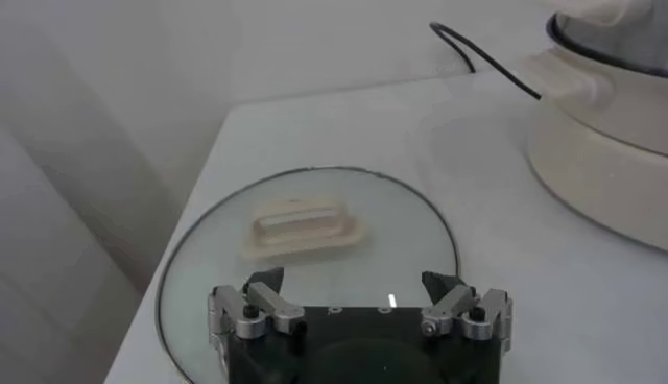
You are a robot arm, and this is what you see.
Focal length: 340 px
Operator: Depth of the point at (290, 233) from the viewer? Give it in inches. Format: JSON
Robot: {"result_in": 11.7}
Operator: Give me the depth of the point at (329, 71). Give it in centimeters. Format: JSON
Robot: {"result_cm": 58.9}
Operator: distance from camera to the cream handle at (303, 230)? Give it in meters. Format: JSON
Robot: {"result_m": 0.299}
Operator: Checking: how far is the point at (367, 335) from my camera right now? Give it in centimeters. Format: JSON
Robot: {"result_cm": 14.4}
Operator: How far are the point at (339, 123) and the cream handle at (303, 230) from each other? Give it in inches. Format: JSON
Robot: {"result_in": 10.2}
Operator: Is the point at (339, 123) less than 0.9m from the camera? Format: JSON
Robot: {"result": true}
